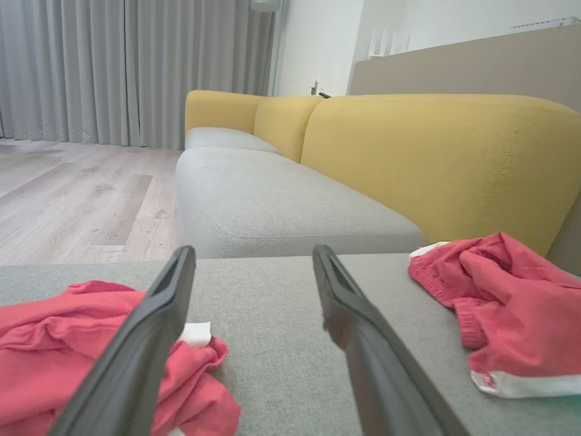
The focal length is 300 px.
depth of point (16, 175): 1.71 metres
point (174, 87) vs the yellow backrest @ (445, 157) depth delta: 2.39 metres
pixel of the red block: not in the image
